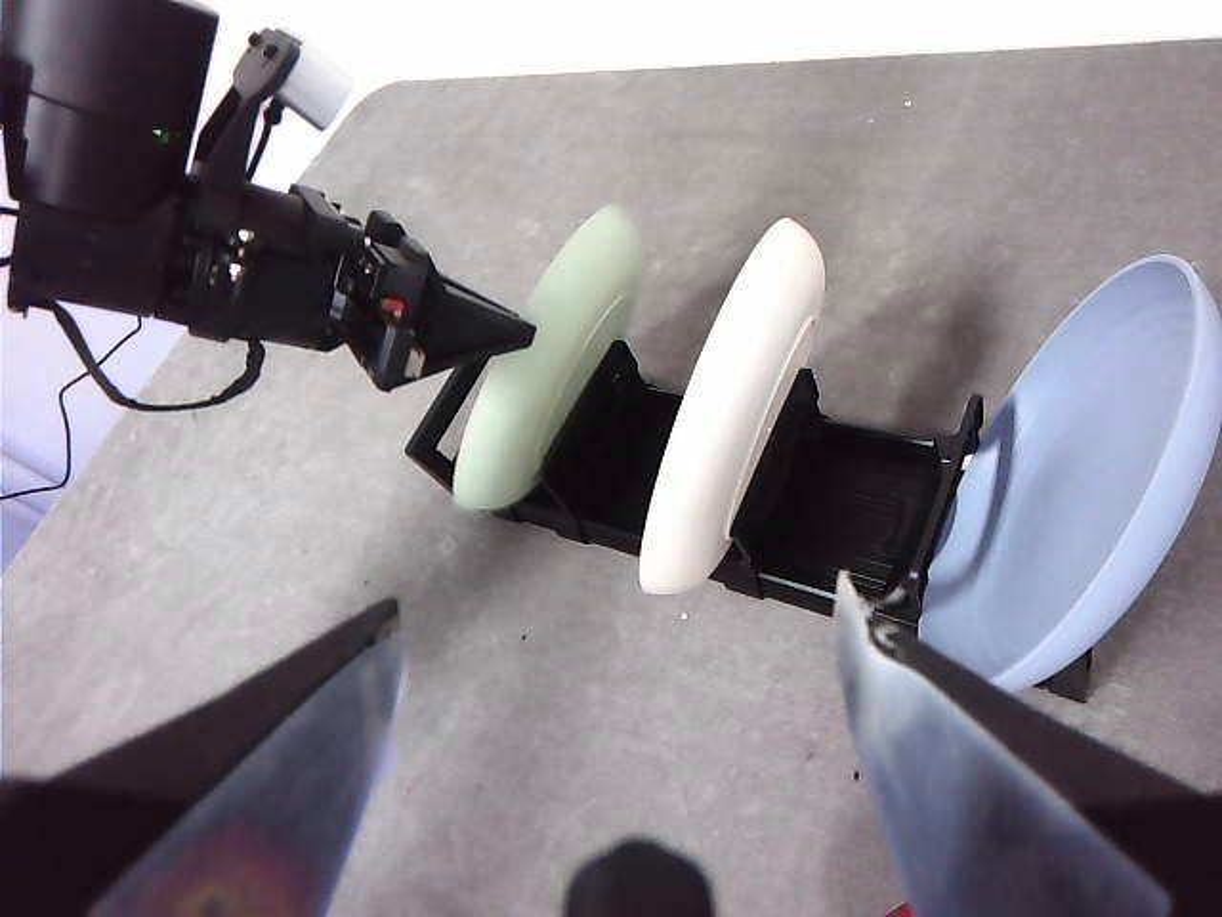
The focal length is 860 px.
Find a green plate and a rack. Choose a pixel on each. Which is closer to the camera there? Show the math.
Green plate: pixel (556, 363), depth ≈ 44.1 cm
Rack: pixel (841, 505), depth ≈ 49.1 cm
Comparison: 44.1 < 49.1
Closer to the camera: green plate
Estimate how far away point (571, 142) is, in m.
0.792
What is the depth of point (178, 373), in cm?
83.7
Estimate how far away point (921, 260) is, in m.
0.568
